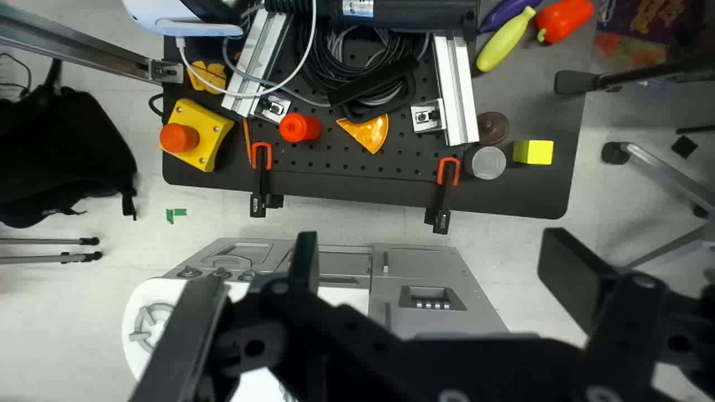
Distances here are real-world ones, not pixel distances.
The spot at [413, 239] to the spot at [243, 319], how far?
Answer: The Euclidean distance from the spot at [413, 239] to the spot at [243, 319] measures 128.6 cm.
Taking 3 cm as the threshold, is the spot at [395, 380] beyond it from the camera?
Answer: Yes.
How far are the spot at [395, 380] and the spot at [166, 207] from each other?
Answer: Going straight from the spot at [395, 380] to the spot at [166, 207] covers 150.9 cm.
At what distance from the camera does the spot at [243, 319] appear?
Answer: From the lens, the spot at [243, 319] is about 11.0 cm away.
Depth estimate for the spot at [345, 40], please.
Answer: In this image, the depth of the spot at [345, 40] is roughly 55.3 cm.
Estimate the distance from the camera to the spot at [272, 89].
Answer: Measured from the camera, the spot at [272, 89] is 53.3 cm away.
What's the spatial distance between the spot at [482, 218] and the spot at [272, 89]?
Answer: The distance from the spot at [482, 218] to the spot at [272, 89] is 98.4 cm.
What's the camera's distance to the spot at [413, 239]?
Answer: The photo places the spot at [413, 239] at a depth of 137.5 cm.
